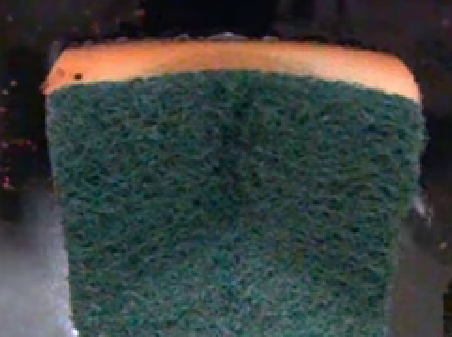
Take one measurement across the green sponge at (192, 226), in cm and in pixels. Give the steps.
Physical span ≈ 4.9 cm
Edges: (64, 226), (400, 226)
Apparent span = 400 - 64 = 336 px
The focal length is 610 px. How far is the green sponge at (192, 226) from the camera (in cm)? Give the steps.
Depth = focal length * physical span / apparent span = 610 * 4.9 / 336 = 8.9 cm
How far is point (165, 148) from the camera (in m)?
0.084
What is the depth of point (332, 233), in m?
0.089
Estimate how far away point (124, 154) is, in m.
0.083
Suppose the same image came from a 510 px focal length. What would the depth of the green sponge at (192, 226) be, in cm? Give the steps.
Depth = focal length * physical span / apparent span = 510 * 4.9 / 336 = 7.4 cm
